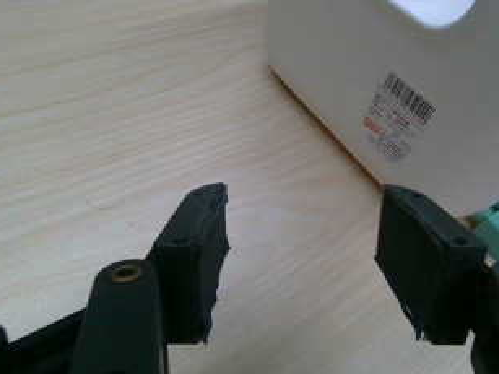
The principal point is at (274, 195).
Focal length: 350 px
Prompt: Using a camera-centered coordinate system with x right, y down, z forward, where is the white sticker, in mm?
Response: (52, -35, 145)

